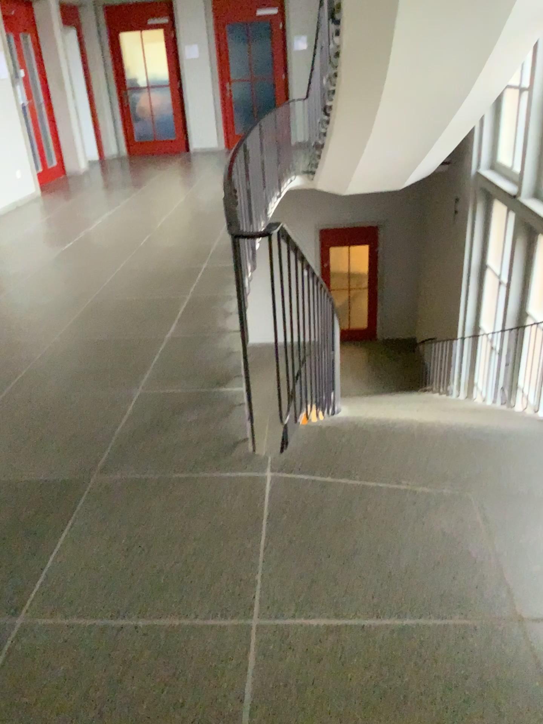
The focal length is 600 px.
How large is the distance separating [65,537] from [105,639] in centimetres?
48

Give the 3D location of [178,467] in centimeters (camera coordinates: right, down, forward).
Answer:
(-37, 45, 239)

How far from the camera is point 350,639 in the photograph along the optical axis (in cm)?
163

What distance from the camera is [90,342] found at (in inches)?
141

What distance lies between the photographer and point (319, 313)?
3221 mm

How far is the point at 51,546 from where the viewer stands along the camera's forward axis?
6.63 feet

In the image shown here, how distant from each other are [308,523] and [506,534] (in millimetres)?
639

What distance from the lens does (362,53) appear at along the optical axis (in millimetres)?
4855

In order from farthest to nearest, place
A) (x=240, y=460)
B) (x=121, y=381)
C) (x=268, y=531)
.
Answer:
(x=121, y=381), (x=240, y=460), (x=268, y=531)

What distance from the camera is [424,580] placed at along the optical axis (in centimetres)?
179

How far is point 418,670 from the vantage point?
1.53 metres

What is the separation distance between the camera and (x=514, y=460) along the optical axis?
233 cm

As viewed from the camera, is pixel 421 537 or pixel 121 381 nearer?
pixel 421 537

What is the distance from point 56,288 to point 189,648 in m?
3.39

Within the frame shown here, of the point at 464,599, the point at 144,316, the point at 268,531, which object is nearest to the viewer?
the point at 464,599

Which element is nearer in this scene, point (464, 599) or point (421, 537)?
point (464, 599)

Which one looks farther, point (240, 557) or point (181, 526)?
point (181, 526)

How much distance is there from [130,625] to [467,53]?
4.54 m

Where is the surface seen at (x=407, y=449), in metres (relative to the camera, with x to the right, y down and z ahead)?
(0.55, 0.38, 2.43)

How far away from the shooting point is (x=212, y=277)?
4512mm

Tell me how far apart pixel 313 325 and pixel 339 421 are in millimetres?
628

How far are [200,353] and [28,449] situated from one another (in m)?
1.08

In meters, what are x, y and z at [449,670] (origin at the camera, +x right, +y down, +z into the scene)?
(0.45, 0.80, 1.53)
